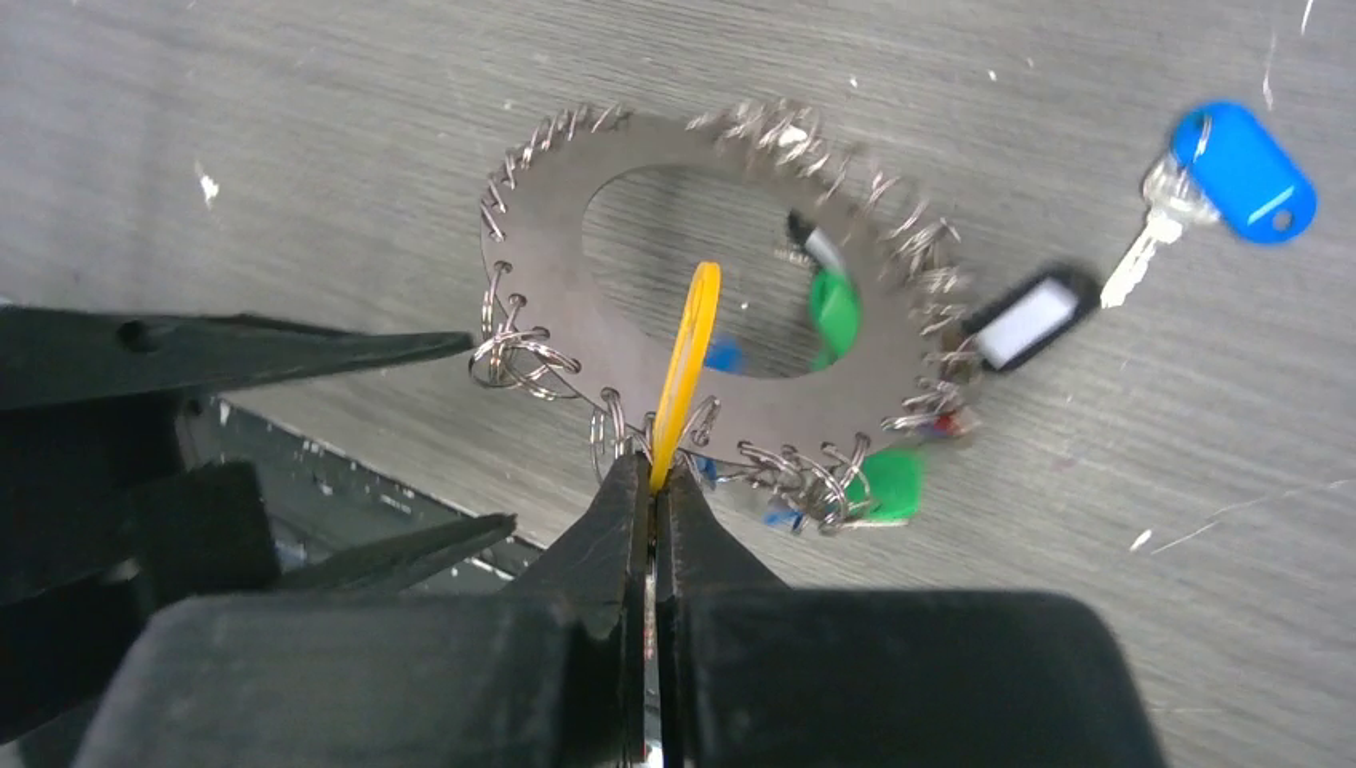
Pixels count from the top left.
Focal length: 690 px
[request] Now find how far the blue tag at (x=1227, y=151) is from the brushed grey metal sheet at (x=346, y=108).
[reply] approximately 330 mm
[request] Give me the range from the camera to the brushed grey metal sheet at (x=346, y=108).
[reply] approximately 302 mm
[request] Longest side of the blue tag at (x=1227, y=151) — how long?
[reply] approximately 48 mm
